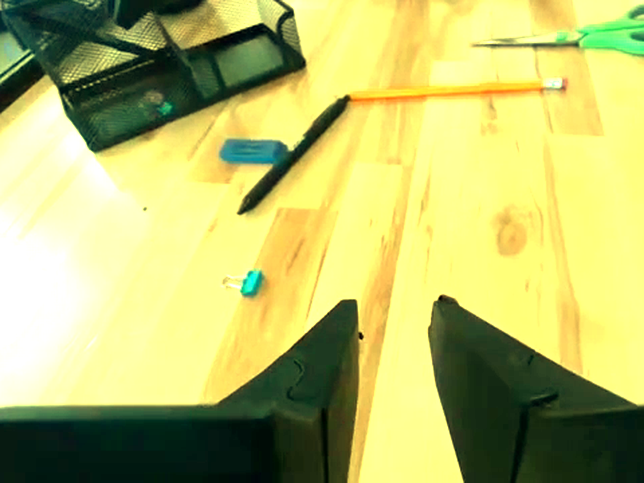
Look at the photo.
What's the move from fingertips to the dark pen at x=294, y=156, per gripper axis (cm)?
left 6.0, up 0.8, forward 22.4
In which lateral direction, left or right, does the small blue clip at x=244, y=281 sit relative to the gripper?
left
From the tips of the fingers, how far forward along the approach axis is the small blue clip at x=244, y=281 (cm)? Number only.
13.4
